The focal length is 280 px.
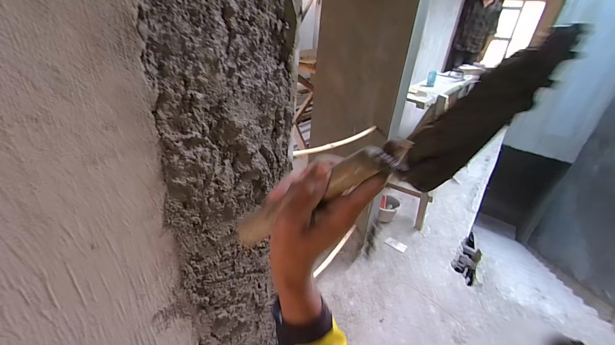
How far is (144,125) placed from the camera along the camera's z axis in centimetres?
46.2

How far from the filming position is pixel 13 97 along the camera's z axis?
0.333m

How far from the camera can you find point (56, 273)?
1.438ft

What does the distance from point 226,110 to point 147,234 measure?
28.7cm

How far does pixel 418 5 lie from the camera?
114.8cm

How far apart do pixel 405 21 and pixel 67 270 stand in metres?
1.334

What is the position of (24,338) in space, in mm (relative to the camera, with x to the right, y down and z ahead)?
(-436, 255, 432)

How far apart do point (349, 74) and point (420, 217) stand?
1363 mm

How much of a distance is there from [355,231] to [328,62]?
1.047 meters

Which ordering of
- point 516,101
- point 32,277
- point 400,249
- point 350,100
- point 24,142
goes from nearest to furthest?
point 516,101, point 24,142, point 32,277, point 350,100, point 400,249

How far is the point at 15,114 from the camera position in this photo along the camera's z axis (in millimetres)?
339

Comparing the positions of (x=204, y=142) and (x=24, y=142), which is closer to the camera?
(x=24, y=142)

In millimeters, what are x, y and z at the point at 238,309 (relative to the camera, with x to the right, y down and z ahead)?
(-219, 435, 888)

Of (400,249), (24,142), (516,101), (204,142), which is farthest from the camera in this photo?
(400,249)

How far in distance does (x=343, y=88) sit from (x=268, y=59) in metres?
0.928

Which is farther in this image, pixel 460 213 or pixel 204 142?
pixel 460 213

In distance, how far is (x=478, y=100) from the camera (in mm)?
207

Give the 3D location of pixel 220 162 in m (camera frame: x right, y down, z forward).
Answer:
(-0.190, -0.023, 0.613)

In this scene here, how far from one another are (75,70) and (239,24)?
0.288 meters

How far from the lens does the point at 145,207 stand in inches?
20.34

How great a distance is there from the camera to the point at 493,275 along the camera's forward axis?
94.15 inches

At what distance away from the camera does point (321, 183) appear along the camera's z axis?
257mm

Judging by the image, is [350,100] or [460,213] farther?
[460,213]
